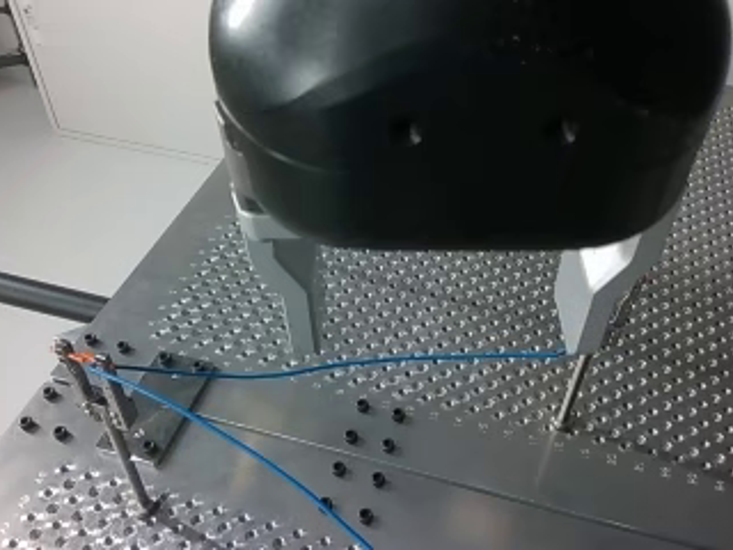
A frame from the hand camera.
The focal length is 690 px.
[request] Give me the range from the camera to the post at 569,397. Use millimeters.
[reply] 529
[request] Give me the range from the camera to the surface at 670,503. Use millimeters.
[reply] 501
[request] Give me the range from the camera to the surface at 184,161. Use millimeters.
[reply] 2020
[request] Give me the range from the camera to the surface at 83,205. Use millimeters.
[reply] 1870
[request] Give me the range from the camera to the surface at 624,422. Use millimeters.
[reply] 553
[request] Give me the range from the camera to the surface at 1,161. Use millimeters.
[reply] 2003
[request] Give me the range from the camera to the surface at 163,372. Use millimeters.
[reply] 555
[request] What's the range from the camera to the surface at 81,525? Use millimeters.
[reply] 484
